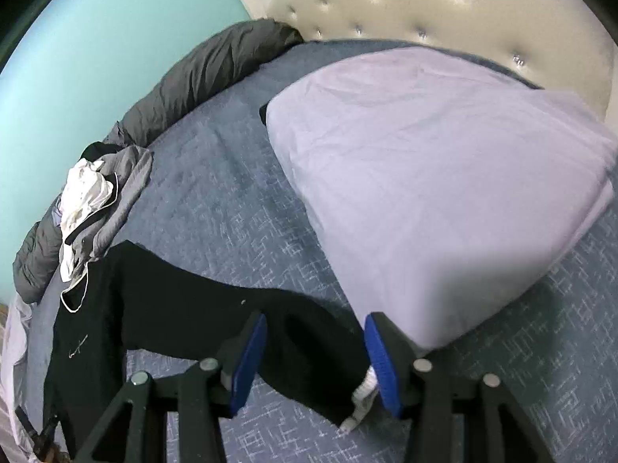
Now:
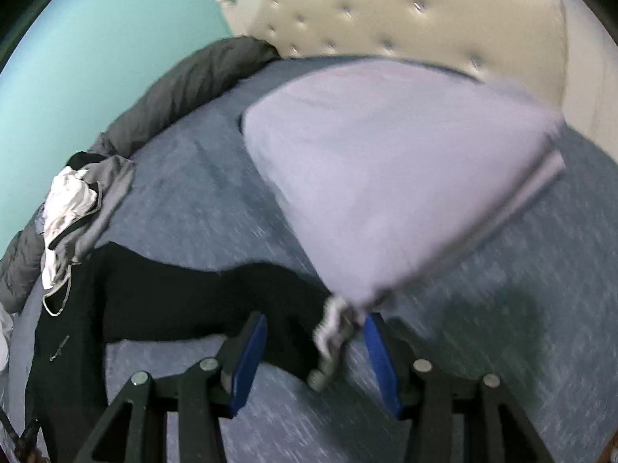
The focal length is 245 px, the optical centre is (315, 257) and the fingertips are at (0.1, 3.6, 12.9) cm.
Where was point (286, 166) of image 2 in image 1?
[315, 169]
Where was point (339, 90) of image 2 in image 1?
[372, 80]
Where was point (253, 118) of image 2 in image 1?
[277, 108]
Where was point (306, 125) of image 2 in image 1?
[336, 120]
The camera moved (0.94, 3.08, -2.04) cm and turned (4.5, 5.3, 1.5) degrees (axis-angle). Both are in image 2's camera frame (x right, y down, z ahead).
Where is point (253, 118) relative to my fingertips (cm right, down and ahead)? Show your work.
Same point in image 1: (277, 108)
Lens distortion: too large to triangulate
Estimated depth ≈ 26.8 cm
Right of the camera ≈ -8.0 cm
Down from the camera ≈ -17.7 cm
From the fingertips = (right, down, depth) − fingertips = (-8.0, -17.7, 26.8) − (0.1, 3.6, 12.9) = (-8.1, -21.3, 13.9) cm
If I closed now, would that point be between the fingertips? no
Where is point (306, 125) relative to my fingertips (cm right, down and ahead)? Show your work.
Same point in image 1: (336, 120)
Lens distortion: too large to triangulate
Estimated depth ≈ 19.3 cm
Right of the camera ≈ -0.8 cm
Down from the camera ≈ -11.6 cm
From the fingertips = (right, down, depth) − fingertips = (-0.8, -11.6, 19.3) − (0.1, 3.6, 12.9) = (-0.9, -15.2, 6.4) cm
If I closed now, would that point be between the fingertips? no
